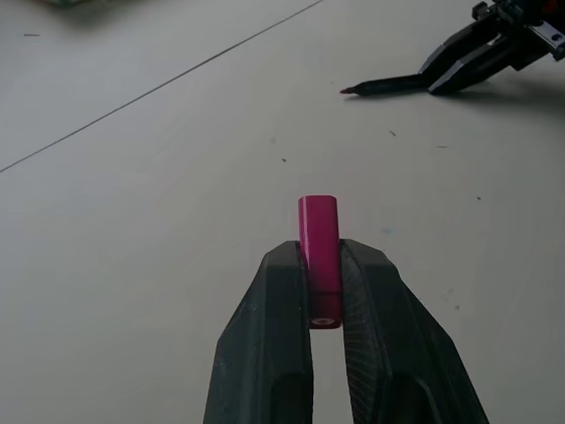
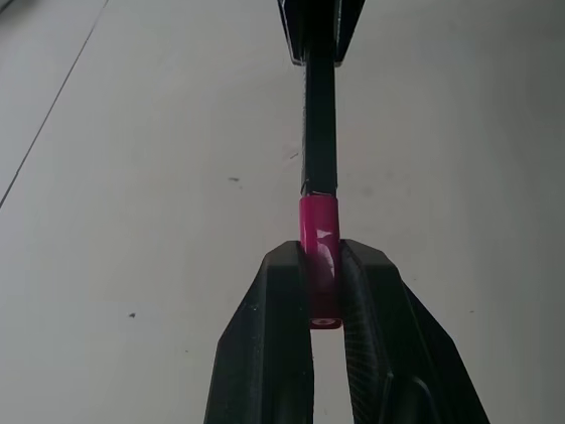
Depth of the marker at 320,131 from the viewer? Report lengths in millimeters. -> 111
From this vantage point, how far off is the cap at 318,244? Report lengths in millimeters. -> 95
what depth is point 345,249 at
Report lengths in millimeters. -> 91
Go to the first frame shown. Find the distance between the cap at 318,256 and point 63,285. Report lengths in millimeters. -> 145
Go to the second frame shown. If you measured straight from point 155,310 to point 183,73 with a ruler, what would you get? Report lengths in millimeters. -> 177
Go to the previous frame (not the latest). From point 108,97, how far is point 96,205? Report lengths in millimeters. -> 101
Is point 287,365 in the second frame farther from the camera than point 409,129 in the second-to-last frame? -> No.
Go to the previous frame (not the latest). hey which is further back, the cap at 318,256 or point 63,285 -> point 63,285
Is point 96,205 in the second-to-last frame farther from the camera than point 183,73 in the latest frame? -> No.
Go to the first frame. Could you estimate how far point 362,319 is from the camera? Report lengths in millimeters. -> 72
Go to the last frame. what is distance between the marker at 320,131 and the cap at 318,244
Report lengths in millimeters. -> 34
